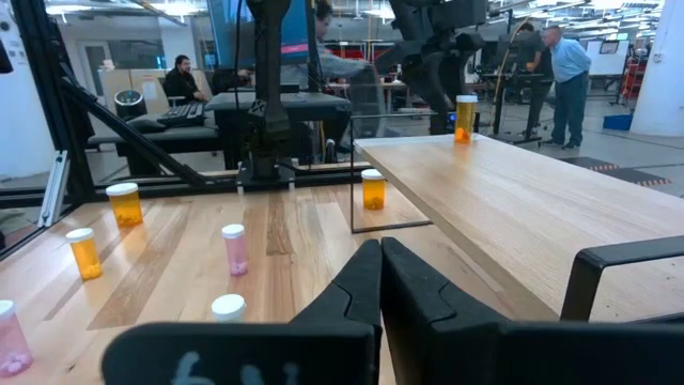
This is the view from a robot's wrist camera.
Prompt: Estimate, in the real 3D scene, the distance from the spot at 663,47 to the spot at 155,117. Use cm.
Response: They're about 544.1 cm apart.

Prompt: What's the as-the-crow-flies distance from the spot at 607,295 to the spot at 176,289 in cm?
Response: That's roughly 41.8 cm.

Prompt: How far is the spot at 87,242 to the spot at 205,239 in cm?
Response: approx 15.3 cm

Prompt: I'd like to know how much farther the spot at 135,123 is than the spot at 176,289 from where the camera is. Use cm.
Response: Estimated 70.1 cm.

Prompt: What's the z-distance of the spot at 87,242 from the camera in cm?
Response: 42.2 cm, roughly.

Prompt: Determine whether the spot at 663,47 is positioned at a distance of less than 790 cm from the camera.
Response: yes

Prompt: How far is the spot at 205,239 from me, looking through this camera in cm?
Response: It's about 53.5 cm away.

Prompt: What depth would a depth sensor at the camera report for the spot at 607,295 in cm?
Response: That's 15.9 cm.

